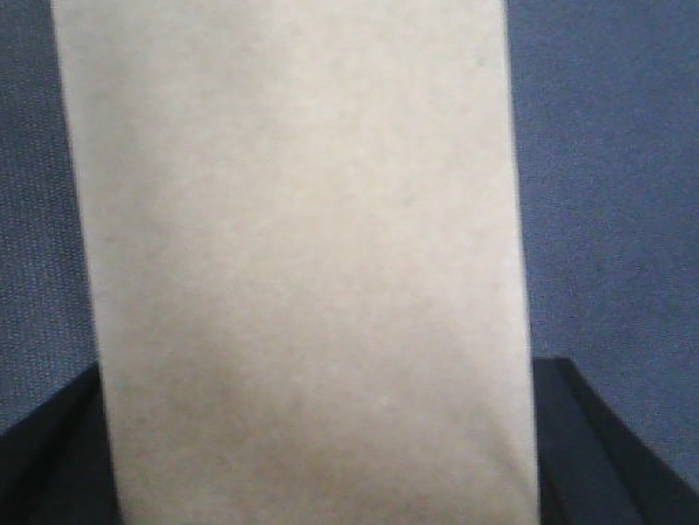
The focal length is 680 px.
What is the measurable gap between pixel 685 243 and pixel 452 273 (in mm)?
326

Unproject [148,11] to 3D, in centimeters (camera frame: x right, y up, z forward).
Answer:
(-2.3, 2.9, 7.6)

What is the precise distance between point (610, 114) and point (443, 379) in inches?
12.29

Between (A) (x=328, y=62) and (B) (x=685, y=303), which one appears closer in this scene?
(A) (x=328, y=62)

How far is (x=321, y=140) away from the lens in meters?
0.08

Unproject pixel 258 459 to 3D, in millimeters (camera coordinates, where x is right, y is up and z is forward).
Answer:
(-10, -22, 79)

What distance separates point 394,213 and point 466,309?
0.046 ft

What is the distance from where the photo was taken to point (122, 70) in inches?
3.03

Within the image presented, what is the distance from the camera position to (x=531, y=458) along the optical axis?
8.2 centimetres

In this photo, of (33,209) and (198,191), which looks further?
(33,209)

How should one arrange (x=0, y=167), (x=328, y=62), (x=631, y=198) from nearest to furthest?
(x=328, y=62) → (x=0, y=167) → (x=631, y=198)

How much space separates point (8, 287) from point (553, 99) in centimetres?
26.6

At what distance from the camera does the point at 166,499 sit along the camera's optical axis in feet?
0.26

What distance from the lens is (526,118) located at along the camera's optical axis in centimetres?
33.7

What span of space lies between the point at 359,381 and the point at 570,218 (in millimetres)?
287

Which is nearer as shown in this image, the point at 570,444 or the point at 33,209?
the point at 570,444

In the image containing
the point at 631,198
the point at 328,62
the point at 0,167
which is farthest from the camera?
the point at 631,198

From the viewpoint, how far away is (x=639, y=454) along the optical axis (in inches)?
3.21

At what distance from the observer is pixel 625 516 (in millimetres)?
74

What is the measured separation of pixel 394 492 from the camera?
80 millimetres

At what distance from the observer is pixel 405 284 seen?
7.9 cm

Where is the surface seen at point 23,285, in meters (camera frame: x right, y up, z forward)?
(-0.130, -0.009, 0.268)
